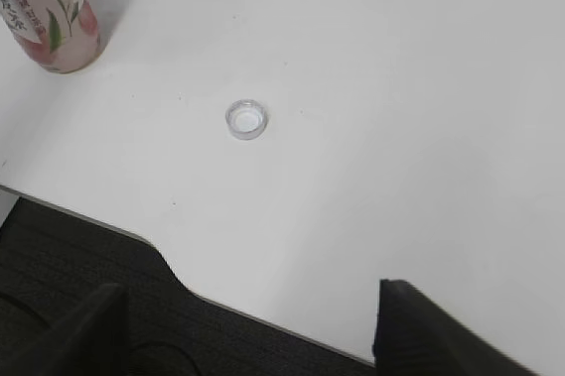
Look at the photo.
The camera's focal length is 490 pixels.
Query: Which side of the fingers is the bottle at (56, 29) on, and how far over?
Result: 5.6 in to the left
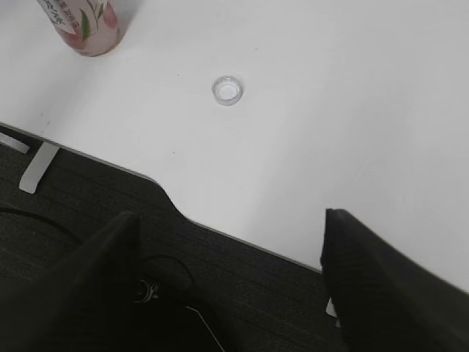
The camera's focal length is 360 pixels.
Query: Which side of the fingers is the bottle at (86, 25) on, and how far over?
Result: 5.6 in to the left
